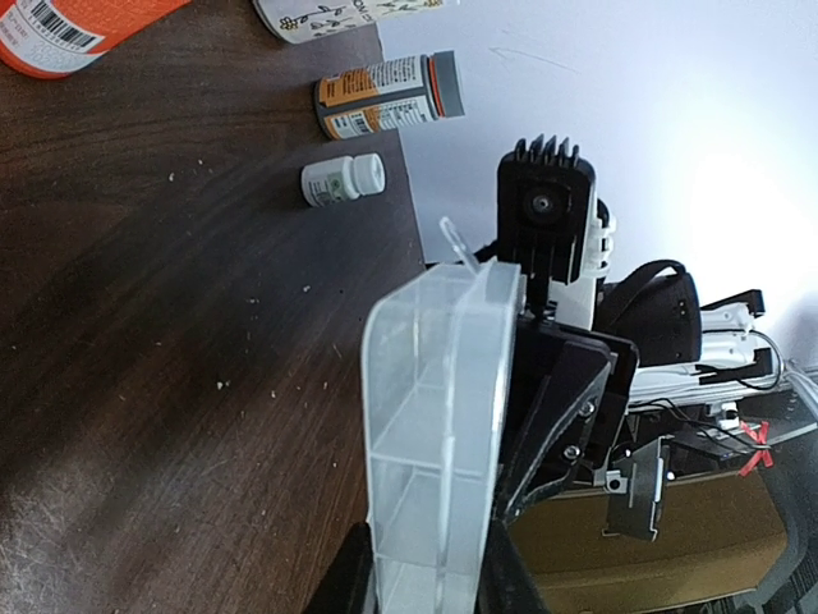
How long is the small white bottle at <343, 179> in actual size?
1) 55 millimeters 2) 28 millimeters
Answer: 1)
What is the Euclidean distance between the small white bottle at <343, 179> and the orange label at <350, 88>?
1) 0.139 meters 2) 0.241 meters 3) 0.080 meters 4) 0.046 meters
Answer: 3)
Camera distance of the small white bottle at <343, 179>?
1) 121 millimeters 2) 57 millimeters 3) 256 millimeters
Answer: 3)
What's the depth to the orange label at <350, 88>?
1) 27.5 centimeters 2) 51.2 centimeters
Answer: 1)
